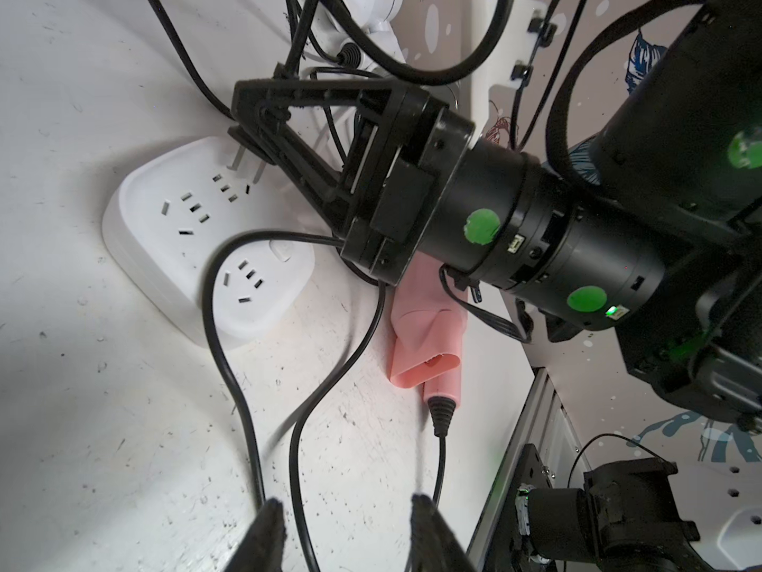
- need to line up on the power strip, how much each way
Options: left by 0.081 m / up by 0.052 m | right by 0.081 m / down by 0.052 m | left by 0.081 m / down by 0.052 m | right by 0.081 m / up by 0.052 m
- left by 0.081 m / up by 0.052 m
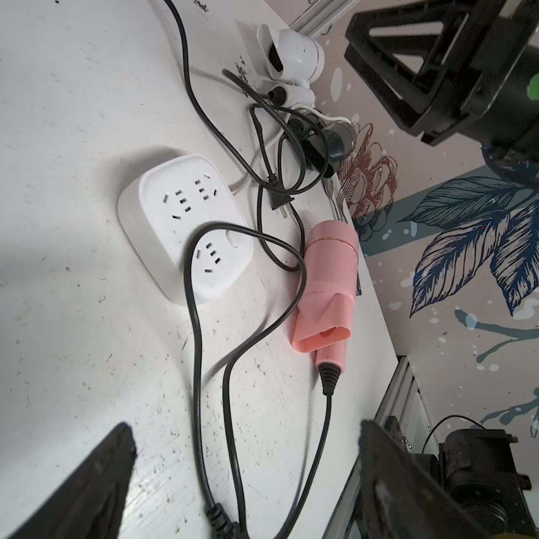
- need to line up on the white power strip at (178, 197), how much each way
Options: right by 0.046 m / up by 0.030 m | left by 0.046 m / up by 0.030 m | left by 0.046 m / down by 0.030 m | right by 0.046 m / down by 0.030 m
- left by 0.046 m / up by 0.030 m
